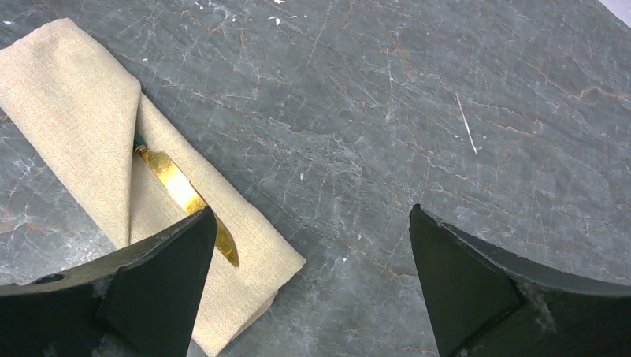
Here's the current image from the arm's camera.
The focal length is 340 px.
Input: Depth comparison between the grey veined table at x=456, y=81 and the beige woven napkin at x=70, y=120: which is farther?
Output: I'd go with the grey veined table.
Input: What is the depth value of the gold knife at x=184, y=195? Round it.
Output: The gold knife at x=184, y=195 sits about 26cm away.
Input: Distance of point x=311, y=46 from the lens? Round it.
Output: 34cm or so.
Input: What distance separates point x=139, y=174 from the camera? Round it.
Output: 25cm from the camera.
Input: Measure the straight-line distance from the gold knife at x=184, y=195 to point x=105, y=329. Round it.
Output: They're about 19cm apart.
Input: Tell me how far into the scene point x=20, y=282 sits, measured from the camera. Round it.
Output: It's 23cm away.
